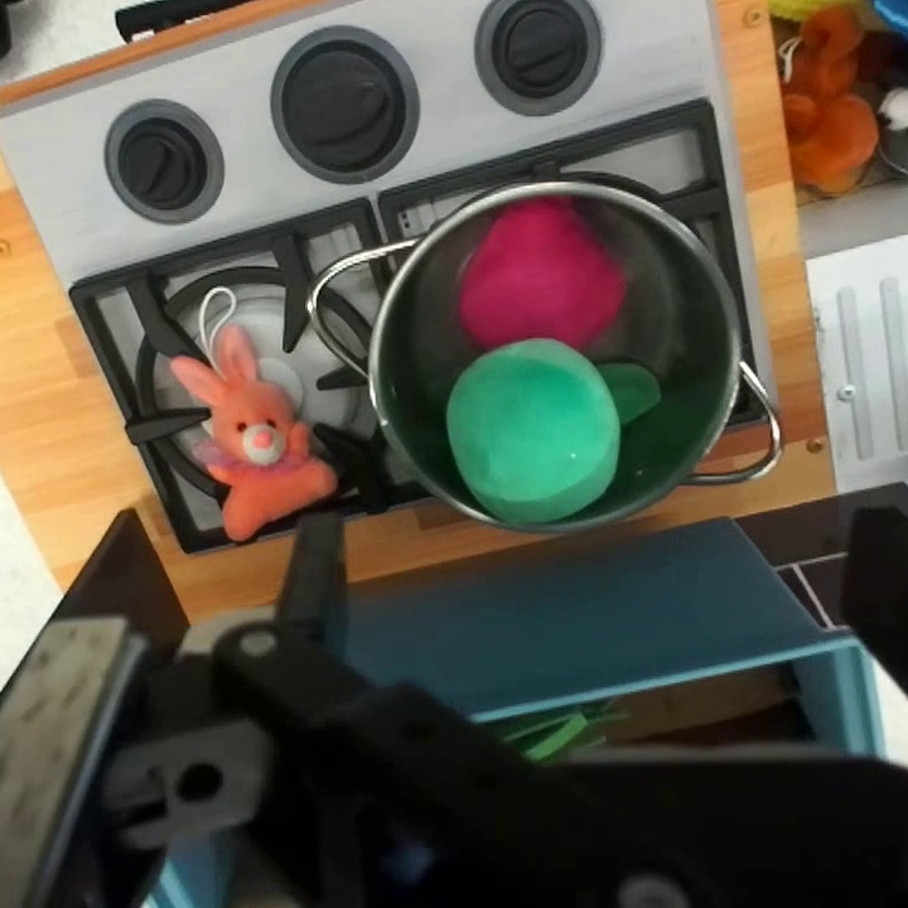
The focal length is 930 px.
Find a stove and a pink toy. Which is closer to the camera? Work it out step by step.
Stove: at (447, 121), depth: about 37.4 cm
Pink toy: at (540, 275), depth: about 33.4 cm
Comparison: 33.4 < 37.4
Closer to the camera: pink toy
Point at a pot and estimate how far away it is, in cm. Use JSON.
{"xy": [680, 295], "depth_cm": 34.6}
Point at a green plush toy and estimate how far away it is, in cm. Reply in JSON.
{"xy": [534, 431], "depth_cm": 31.1}
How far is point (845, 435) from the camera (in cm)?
41.4
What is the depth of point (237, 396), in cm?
40.6
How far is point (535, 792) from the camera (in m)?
0.080
